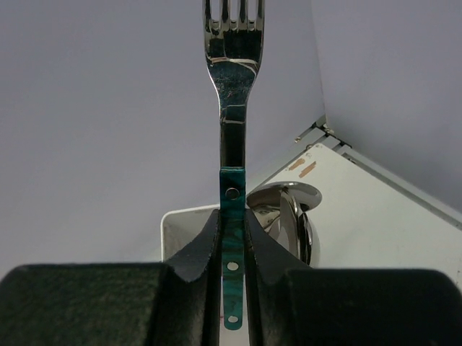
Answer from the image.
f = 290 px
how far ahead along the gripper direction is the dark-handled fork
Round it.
About 1 inch
